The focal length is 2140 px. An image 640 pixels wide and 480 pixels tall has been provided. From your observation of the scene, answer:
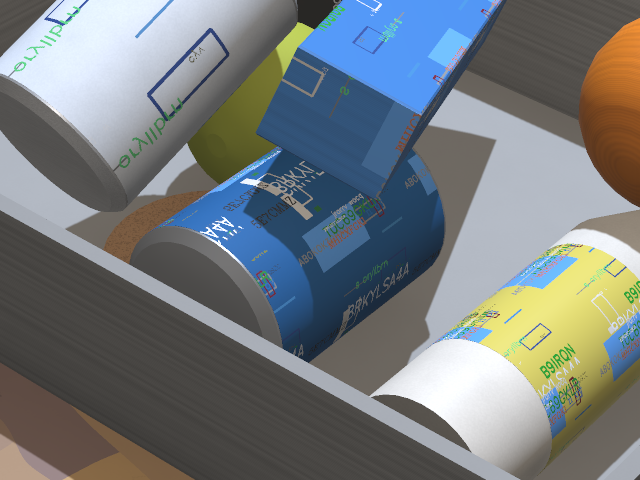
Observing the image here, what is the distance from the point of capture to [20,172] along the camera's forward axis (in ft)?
3.026

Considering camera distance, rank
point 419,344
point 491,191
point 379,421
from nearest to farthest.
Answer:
point 379,421 → point 419,344 → point 491,191

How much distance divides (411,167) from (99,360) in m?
0.141

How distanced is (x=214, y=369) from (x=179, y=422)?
0.037 metres

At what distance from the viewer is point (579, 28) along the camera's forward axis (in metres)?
0.952

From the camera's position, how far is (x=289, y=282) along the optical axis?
2.513 ft

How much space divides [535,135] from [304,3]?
0.122m

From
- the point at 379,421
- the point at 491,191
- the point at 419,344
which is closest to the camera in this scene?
the point at 379,421

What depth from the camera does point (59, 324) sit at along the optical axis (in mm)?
789

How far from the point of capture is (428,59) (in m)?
0.794

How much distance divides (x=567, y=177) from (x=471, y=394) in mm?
231

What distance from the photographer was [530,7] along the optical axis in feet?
3.165

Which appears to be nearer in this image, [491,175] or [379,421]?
[379,421]

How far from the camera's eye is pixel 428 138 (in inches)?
37.76

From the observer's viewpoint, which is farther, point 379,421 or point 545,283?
point 545,283

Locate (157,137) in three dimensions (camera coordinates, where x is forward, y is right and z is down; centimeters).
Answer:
(80.3, -6.1, -3.8)

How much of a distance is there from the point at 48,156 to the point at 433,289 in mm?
167

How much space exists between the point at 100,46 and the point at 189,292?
9.8 cm

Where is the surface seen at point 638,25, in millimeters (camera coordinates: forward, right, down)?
(808, 120, -81)

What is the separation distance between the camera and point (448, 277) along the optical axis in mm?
879

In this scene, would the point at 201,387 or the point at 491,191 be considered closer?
the point at 201,387

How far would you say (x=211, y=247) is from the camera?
0.761 meters

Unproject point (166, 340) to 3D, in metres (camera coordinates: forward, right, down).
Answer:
(0.751, -0.054, 0.035)
